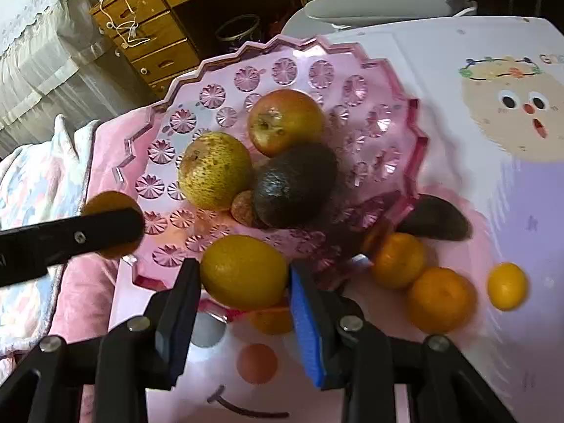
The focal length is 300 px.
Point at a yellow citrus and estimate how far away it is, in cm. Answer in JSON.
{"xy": [243, 271], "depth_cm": 10.8}
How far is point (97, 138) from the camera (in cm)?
73.8
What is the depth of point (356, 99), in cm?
24.9
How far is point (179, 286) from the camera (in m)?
0.100
